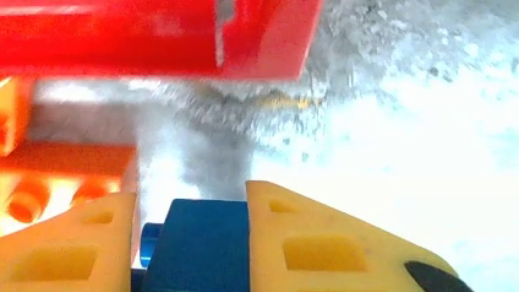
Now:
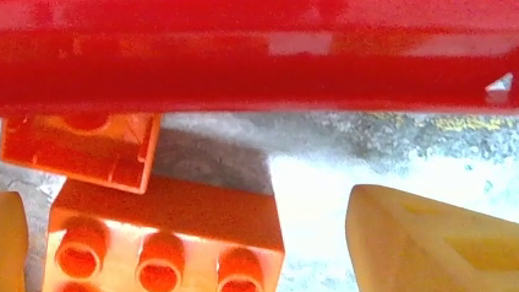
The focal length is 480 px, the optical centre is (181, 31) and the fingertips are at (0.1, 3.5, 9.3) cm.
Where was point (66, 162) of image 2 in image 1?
out of view
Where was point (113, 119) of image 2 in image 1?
out of view
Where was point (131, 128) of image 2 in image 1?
[3, 101]
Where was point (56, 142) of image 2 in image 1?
out of view
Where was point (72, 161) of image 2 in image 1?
out of view
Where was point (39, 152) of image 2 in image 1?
out of view
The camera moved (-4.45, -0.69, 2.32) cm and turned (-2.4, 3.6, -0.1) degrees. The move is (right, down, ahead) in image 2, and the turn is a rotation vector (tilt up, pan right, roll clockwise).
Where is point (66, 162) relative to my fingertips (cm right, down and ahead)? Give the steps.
Same point in image 1: out of view, so can't triangulate
Estimated depth: about 10.0 cm
Right of the camera = (x - centre x) * depth / focal length = (66 - 181) * 10.0 / 480 = -2.4 cm
Down from the camera = (y - centre y) * depth / focal length = (162 - 31) * 10.0 / 480 = 2.7 cm
From the fingertips = (right, down, depth) - fingertips = (-2.4, 2.7, 10.0) - (0.1, 3.5, 9.3) = (-2.5, -0.8, 0.7) cm
Between the fingers? maybe
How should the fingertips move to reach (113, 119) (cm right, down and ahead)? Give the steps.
Same point in image 1: out of view, so can't triangulate
Estimated depth: about 9.9 cm
Right of the camera = (x - centre x) * depth / focal length = (113 - 181) * 9.9 / 480 = -1.4 cm
Down from the camera = (y - centre y) * depth / focal length = (119 - 31) * 9.9 / 480 = 1.8 cm
From the fingertips = (right, down, depth) - fingertips = (-1.4, 1.8, 9.9) - (0.1, 3.5, 9.3) = (-1.5, -1.7, 0.6) cm
Between the fingers? maybe
